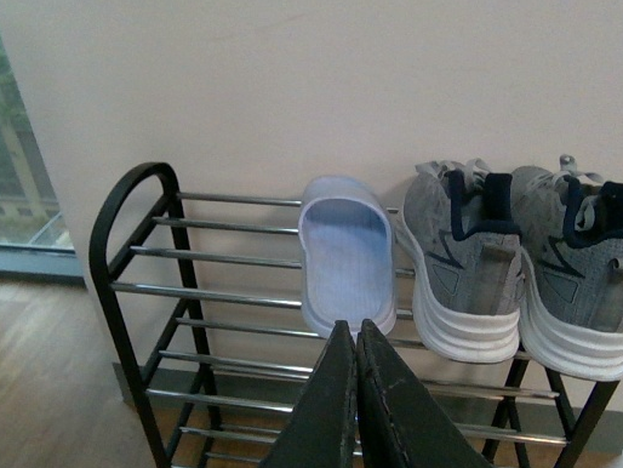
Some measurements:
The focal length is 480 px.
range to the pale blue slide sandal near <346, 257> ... 0.461 m.
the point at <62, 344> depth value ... 1.170 m.
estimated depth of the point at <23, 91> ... 0.592 m.
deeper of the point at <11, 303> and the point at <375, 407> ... The point at <11, 303>.
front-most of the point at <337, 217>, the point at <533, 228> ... The point at <533, 228>.
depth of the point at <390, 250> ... 0.456 m.
